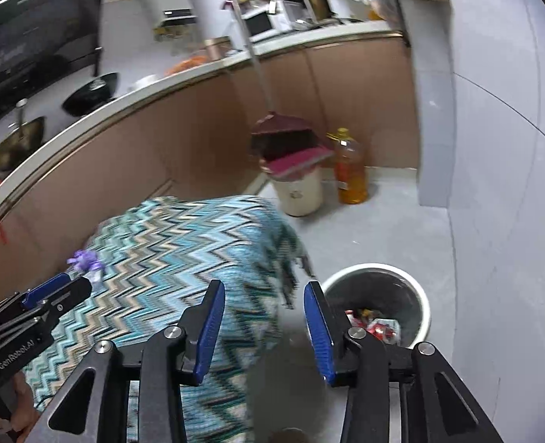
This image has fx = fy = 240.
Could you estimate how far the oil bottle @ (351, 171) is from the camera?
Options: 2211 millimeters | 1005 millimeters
1005 millimeters
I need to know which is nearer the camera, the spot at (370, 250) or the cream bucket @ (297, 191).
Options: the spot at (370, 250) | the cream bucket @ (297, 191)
the spot at (370, 250)
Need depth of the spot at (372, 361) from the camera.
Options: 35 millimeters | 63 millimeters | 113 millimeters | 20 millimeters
63 millimeters
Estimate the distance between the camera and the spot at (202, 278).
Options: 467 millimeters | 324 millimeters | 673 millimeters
324 millimeters
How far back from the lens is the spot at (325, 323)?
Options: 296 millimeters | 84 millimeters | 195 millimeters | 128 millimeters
84 millimeters
